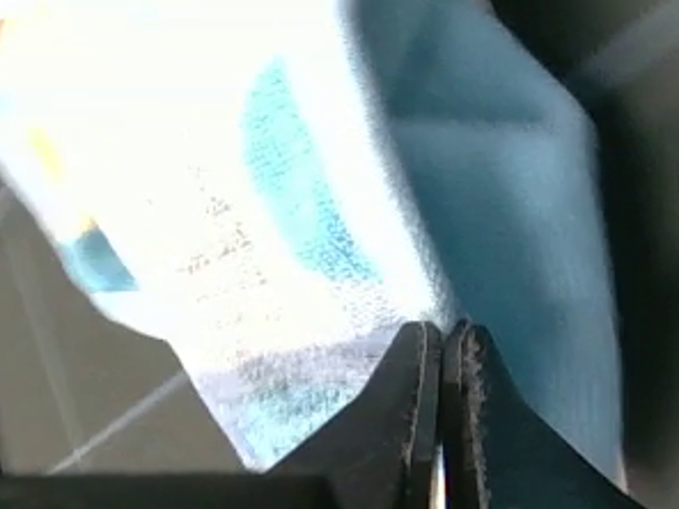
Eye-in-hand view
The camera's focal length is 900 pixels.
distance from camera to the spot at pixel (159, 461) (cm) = 29.8
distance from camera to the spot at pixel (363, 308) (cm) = 15.4
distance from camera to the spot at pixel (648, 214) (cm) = 15.6
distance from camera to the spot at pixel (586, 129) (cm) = 15.7
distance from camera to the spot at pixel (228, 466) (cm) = 26.8
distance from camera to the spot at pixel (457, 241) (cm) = 14.6
